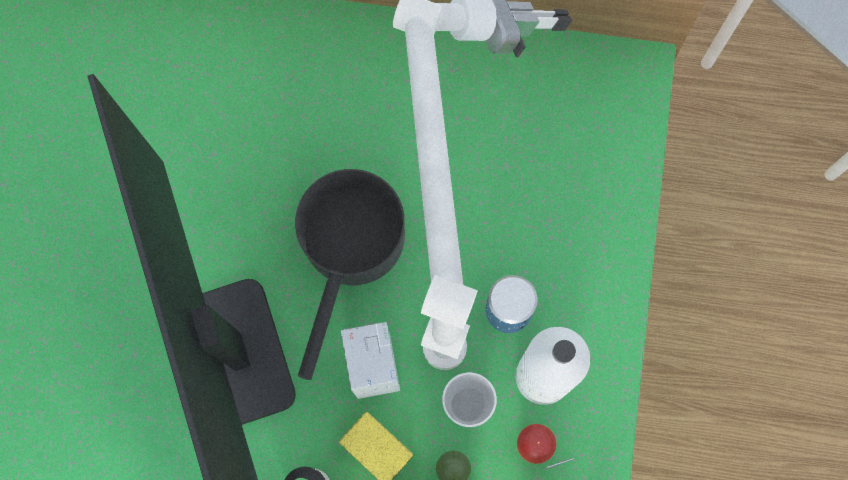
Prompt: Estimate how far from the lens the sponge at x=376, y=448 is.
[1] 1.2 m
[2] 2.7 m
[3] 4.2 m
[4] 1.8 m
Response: [4] 1.8 m

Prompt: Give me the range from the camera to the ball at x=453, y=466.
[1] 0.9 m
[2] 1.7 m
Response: [2] 1.7 m

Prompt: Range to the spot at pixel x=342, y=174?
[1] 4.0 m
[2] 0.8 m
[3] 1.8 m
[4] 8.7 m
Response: [3] 1.8 m

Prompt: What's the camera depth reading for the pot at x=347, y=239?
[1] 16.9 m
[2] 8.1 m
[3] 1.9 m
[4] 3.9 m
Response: [3] 1.9 m

